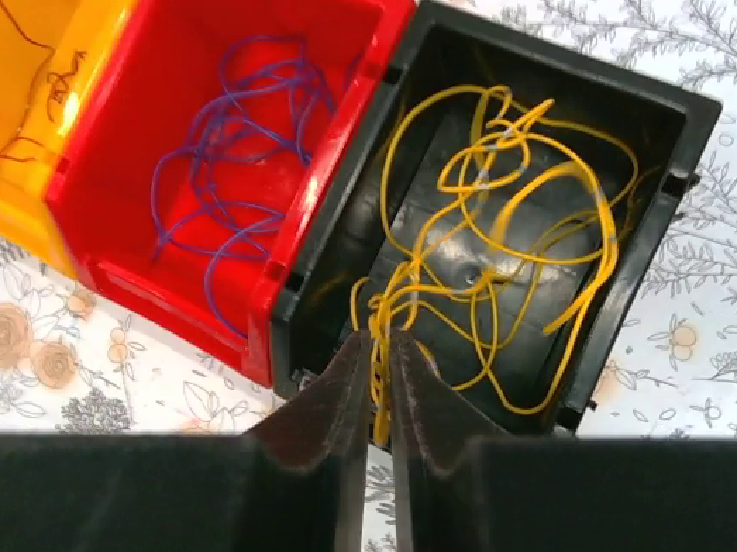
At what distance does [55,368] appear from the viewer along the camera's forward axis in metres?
0.328

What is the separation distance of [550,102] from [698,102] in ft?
0.182

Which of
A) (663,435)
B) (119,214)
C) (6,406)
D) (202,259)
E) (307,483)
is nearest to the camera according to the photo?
(307,483)

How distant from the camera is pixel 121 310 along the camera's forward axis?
1.059 feet

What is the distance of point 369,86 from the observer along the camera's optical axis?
21.7cm

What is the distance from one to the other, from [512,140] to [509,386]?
4.62 inches

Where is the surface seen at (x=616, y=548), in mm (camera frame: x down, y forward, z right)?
(15, 30, 14)

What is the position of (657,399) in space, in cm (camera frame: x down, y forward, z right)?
(5.8, 25.4, 13.5)

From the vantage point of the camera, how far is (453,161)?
27.7 centimetres

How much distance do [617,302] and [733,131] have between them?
136 mm

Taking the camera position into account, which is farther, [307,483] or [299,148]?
[299,148]

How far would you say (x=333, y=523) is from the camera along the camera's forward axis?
0.256 ft

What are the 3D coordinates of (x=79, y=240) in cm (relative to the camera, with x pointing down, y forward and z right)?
(-1.7, 26.9, -13.9)

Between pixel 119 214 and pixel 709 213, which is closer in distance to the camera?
pixel 709 213

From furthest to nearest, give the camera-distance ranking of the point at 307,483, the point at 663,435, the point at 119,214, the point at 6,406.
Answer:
the point at 6,406, the point at 119,214, the point at 663,435, the point at 307,483

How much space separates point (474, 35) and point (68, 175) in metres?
0.182

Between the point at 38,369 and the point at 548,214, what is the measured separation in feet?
0.993

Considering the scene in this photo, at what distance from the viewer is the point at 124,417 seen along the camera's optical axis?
0.315m

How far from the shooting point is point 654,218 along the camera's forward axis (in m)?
0.189

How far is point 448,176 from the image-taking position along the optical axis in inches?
11.06

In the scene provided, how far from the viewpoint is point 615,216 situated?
252 mm

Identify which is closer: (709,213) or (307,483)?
(307,483)
